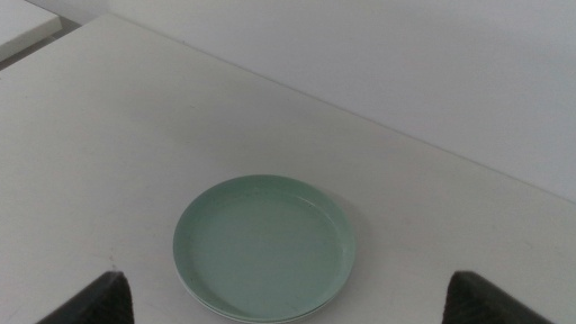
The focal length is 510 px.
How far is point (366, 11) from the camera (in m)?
0.593
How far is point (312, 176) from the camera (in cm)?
62.0
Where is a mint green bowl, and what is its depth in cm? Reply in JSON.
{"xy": [266, 237], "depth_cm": 55.3}
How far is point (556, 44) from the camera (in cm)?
50.5
